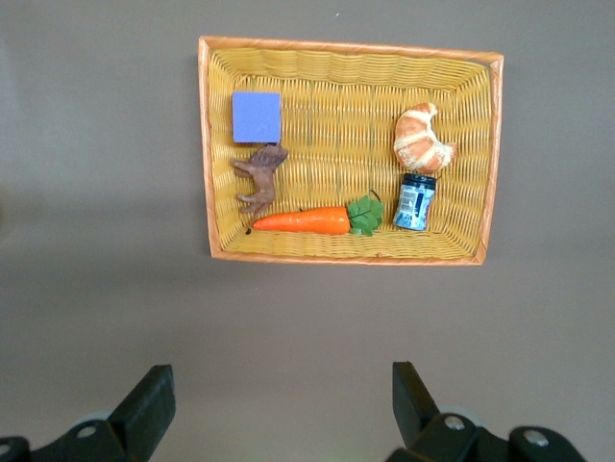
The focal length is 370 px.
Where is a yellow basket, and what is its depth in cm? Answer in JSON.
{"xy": [347, 91], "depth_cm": 53.1}
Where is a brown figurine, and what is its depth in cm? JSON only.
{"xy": [263, 163], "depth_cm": 52.1}
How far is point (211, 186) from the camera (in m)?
0.49
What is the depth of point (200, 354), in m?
0.59
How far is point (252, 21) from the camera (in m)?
0.51
